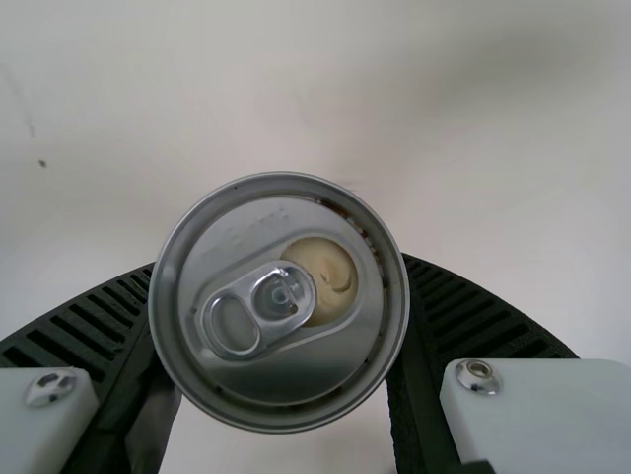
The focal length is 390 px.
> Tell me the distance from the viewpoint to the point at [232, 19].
36.7 cm
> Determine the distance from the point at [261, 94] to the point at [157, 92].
9.5 cm
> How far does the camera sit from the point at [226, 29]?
36.5 cm
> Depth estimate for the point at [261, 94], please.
35.8 cm
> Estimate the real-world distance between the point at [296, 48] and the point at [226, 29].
6.9 cm
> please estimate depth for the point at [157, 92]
34.9 cm
